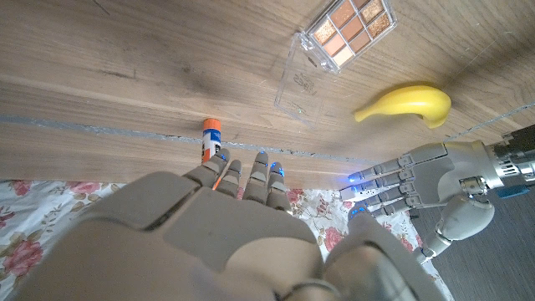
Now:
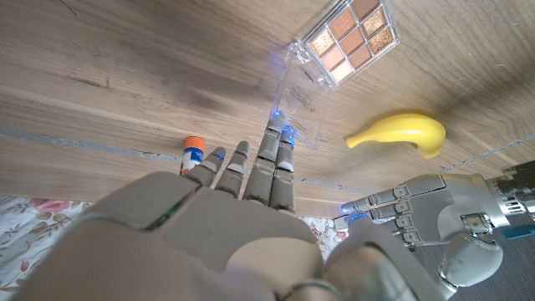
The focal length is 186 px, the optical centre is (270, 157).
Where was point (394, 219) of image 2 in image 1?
[398, 186]
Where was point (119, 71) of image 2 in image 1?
[145, 62]
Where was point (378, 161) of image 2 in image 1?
[384, 133]
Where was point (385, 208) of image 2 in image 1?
[390, 176]
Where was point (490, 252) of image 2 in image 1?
[483, 210]
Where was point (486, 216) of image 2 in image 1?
[482, 179]
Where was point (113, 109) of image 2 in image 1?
[139, 97]
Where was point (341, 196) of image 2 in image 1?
[348, 168]
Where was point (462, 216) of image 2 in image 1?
[461, 180]
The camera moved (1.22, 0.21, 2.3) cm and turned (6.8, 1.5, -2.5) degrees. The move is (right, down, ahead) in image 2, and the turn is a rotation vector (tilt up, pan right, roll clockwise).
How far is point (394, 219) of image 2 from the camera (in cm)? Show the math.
In image 1: (398, 186)
Lens distortion: small
With the camera's turn undone = (398, 186) rotated by (-6.8, -1.5, 2.5) degrees = (392, 214)
Disparity in y = 214 − 219 = -5 px, too small to triangulate
Estimated depth ≈ 30.4 cm
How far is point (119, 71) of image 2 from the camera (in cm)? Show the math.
In image 1: (145, 62)
Lens distortion: small, but non-square pixels can throw off triangulation
Estimated depth ≈ 17.7 cm
